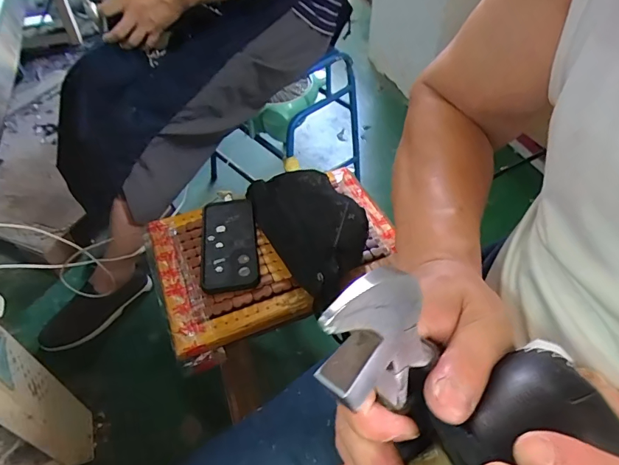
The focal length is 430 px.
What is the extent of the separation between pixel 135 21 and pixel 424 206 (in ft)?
2.567

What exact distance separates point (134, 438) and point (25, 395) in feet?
1.066

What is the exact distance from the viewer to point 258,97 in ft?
3.195

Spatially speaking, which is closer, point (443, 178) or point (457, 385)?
point (457, 385)

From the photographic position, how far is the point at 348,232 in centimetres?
56.0

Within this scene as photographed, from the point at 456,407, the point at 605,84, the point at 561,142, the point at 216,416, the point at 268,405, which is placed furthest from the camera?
the point at 216,416

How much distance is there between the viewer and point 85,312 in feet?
3.609

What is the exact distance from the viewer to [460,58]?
34.1 centimetres

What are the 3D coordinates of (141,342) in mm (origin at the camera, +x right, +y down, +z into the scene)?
(-420, 273, 1064)

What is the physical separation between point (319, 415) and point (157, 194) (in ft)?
2.347

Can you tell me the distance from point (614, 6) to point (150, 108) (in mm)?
783

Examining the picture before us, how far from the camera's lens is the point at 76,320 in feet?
3.550

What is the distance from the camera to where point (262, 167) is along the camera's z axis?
145.3 cm

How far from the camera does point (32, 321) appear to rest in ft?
3.567

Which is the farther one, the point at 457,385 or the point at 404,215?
the point at 404,215

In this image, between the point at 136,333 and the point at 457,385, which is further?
the point at 136,333

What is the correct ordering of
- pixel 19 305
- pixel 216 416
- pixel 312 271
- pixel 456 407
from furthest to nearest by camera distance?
1. pixel 19 305
2. pixel 216 416
3. pixel 312 271
4. pixel 456 407

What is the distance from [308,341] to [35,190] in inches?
37.82

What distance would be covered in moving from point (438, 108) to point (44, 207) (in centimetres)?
130.9

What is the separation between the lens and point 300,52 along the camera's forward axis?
0.953 meters

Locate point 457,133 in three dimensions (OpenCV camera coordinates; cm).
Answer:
(11.6, -7.7, 33.4)

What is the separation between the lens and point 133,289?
1.141 meters

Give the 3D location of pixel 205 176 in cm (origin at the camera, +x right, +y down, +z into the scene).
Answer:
(-33.9, -18.1, 138.5)
